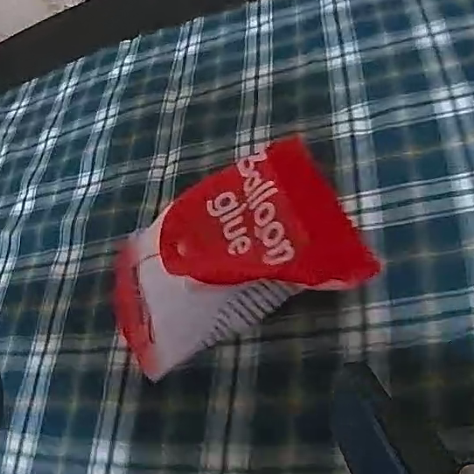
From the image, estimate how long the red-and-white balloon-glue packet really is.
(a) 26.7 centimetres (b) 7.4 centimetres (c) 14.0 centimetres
b
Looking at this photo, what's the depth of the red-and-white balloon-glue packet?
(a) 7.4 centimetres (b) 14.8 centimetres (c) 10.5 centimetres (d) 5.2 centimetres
b
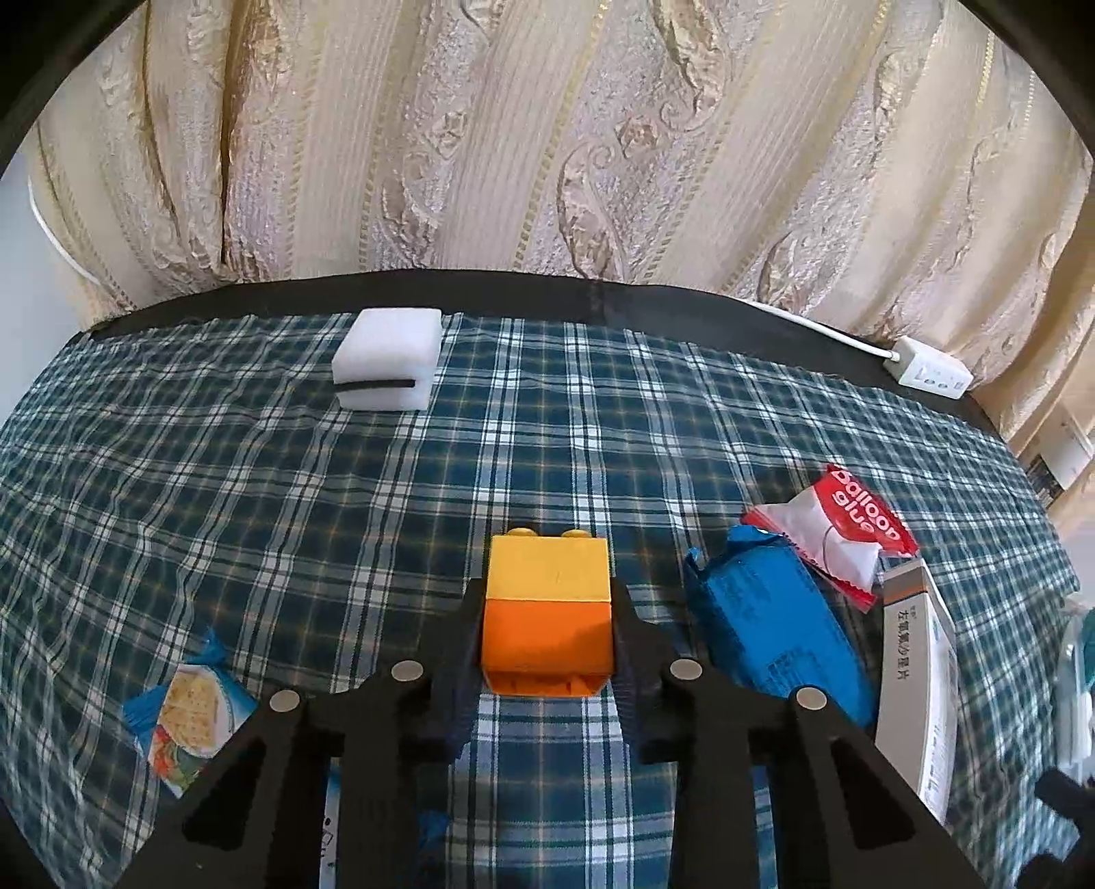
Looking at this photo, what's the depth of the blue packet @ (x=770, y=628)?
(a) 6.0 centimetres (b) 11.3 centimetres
b
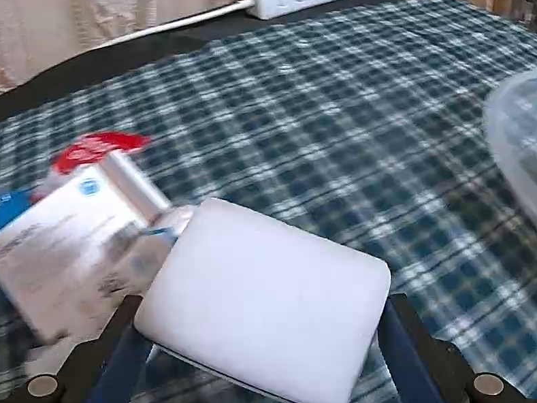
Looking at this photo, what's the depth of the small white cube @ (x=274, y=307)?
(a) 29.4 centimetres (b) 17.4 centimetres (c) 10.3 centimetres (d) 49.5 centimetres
c
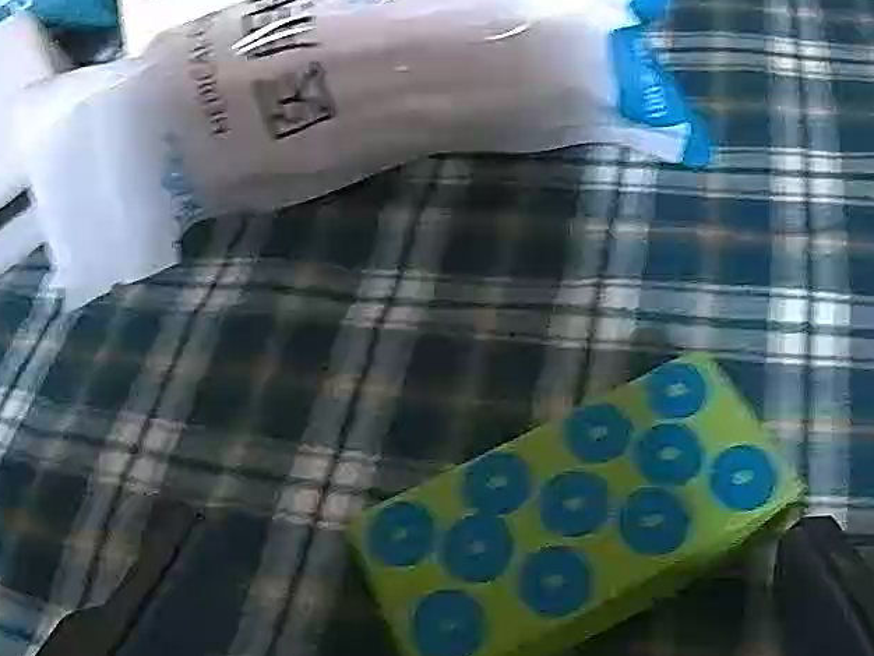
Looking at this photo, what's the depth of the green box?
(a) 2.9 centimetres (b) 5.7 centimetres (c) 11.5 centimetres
c
